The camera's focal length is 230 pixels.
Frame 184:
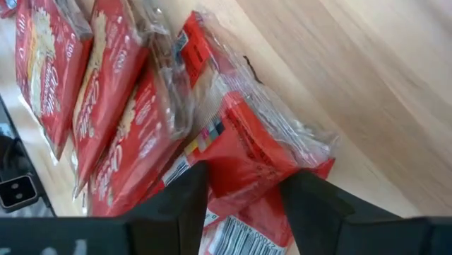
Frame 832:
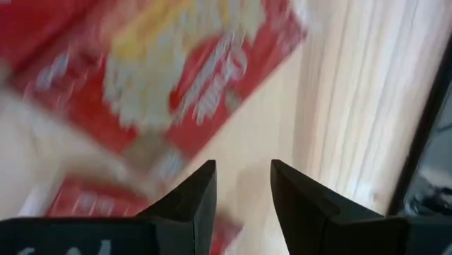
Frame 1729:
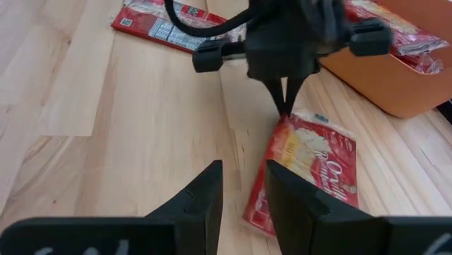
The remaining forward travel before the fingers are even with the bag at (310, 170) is 11 cm.
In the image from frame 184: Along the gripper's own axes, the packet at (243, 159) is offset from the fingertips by 0 cm left, 1 cm up and 1 cm back.
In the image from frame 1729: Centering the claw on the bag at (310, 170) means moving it 8 cm right and 7 cm down.
